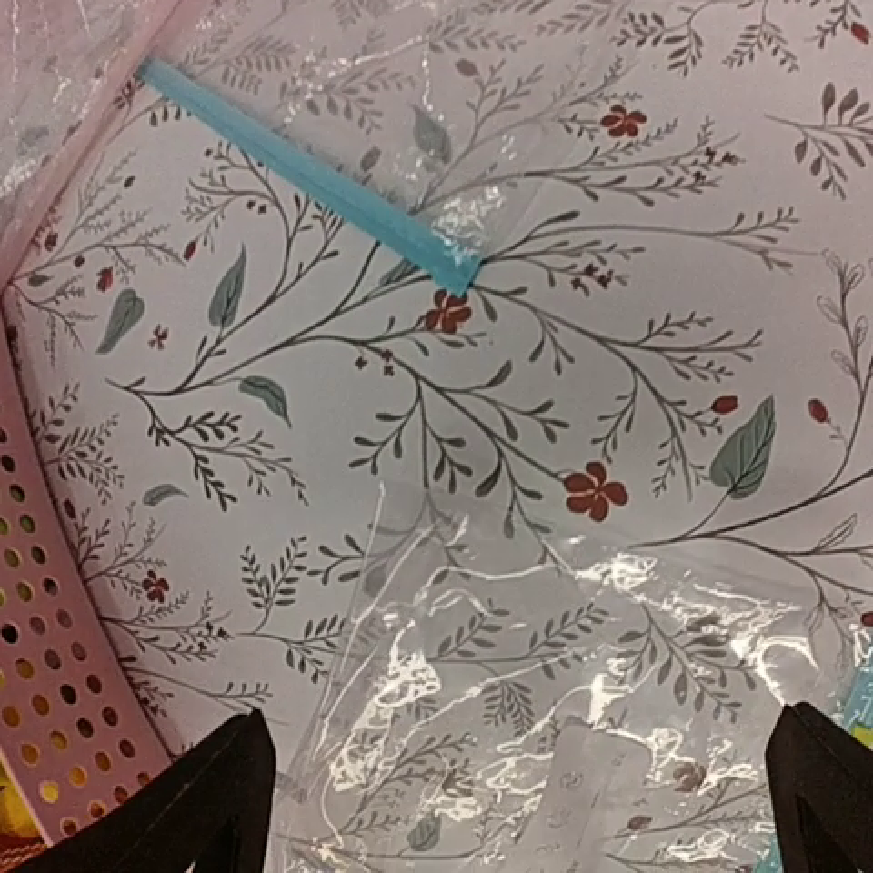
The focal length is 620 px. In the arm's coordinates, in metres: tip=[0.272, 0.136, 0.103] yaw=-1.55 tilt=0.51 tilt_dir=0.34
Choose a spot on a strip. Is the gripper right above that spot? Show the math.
Strip: at (439, 255)
Where the gripper would land: (572, 609)
Error right in the image ≈ -0.041 m
Error up in the image ≈ 0.117 m
Image right, in the arm's axes = (cos(yaw), sin(yaw)) = (cos(-1.55), sin(-1.55)) = (0.021, -1.000)
Image up, in the arm's axes = (-sin(yaw), cos(yaw)) = (1.000, 0.021)
Move = error right × image right + error up × image up = -0.041 × (0.021, -1.000) + 0.117 × (1.000, 0.021) = (0.116, 0.043) m
New position = tip + move = (0.272, 0.136) + (0.116, 0.043) = (0.388, 0.179) m
Length of the move = √(0.116² + 0.043²) = 0.124 m
Lined up (within 0.02 m)? 0.124 ≥ 0.02, so no
